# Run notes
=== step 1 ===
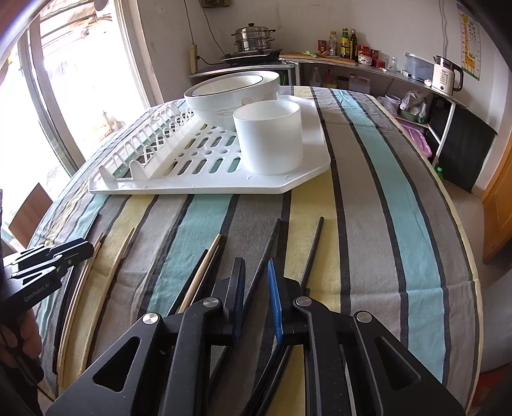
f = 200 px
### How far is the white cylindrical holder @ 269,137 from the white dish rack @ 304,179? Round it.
5 cm

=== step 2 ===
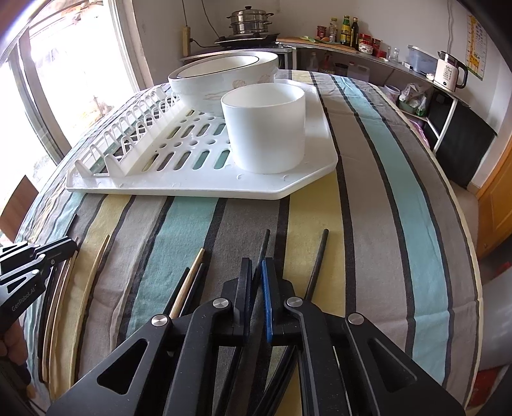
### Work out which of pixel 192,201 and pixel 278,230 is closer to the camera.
Pixel 278,230

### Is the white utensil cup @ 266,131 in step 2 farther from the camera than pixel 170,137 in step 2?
No

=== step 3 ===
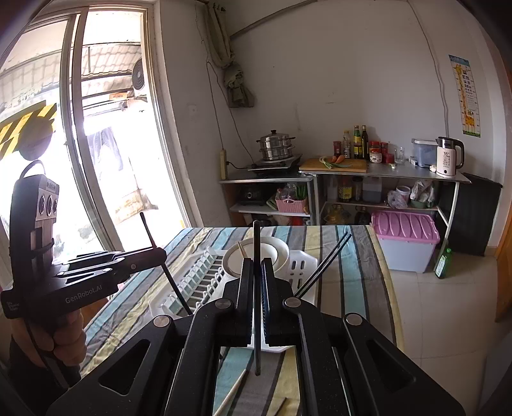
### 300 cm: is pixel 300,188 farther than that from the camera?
No

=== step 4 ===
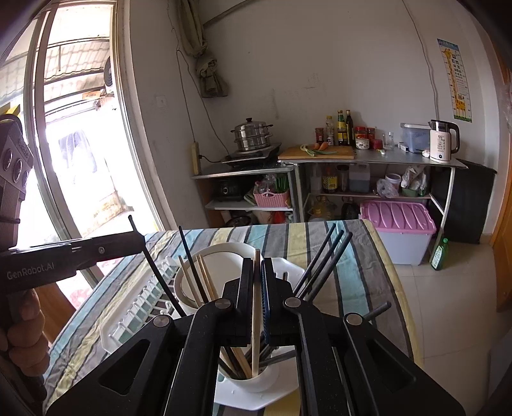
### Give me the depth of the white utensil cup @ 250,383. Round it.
15 cm

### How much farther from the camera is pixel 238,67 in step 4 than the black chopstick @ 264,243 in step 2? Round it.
112 cm

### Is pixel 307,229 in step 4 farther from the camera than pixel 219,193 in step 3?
No

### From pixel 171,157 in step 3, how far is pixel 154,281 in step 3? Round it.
96 cm

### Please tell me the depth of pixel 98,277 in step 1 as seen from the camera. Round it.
15 cm

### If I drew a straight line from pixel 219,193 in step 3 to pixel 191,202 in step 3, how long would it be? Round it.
25 cm

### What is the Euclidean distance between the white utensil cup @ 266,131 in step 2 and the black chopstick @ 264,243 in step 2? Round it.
8 cm

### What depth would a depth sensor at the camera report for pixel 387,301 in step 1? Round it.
11 cm

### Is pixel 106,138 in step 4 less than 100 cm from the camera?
No

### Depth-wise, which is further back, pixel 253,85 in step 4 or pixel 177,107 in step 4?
Pixel 253,85 in step 4

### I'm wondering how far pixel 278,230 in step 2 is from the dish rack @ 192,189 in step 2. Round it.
7 cm

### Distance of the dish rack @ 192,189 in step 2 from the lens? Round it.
15 cm

